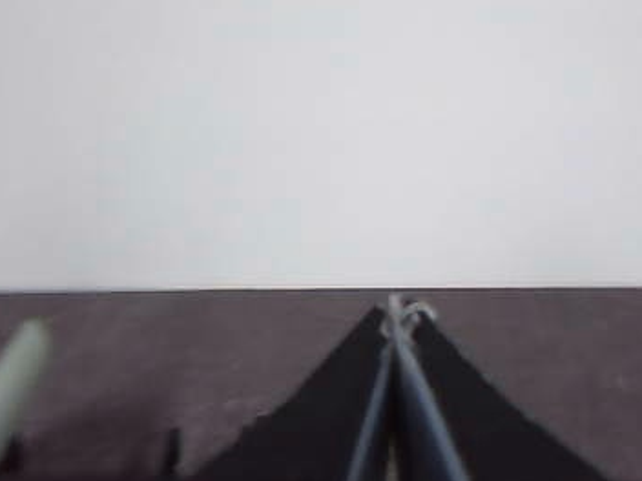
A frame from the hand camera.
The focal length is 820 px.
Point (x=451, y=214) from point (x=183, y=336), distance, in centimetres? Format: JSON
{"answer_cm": 30.1}
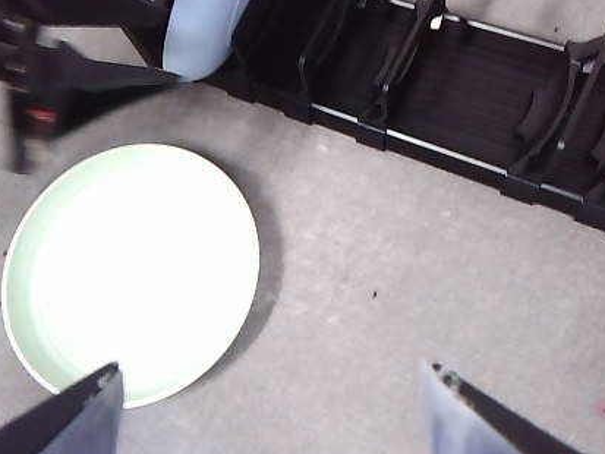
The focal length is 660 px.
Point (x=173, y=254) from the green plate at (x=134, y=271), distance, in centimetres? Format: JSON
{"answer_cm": 3.4}
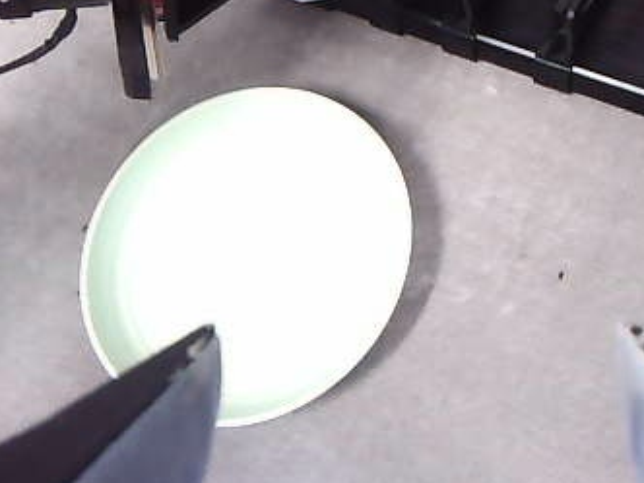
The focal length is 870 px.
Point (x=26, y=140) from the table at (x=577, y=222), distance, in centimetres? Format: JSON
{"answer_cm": 37.2}
